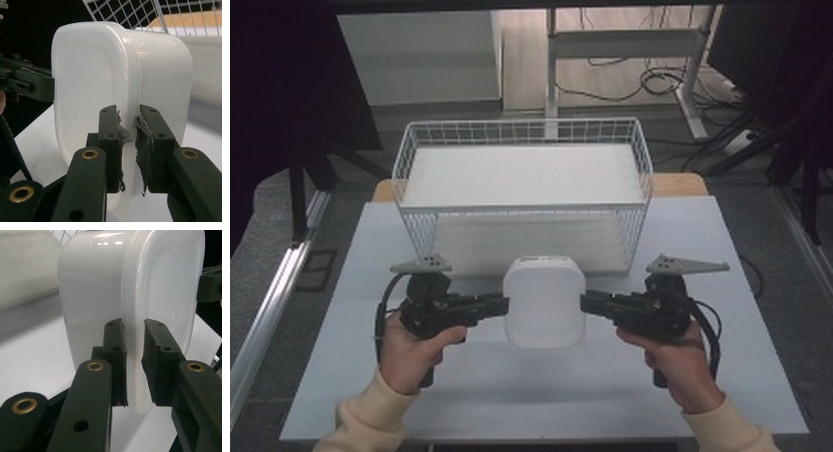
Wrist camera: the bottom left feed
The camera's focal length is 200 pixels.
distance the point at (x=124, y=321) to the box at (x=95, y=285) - 0.034 m
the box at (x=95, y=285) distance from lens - 0.136 m
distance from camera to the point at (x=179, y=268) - 0.168 m
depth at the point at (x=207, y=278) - 0.177 m
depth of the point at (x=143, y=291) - 0.115 m
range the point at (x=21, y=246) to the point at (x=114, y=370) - 0.354 m
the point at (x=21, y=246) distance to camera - 0.351 m
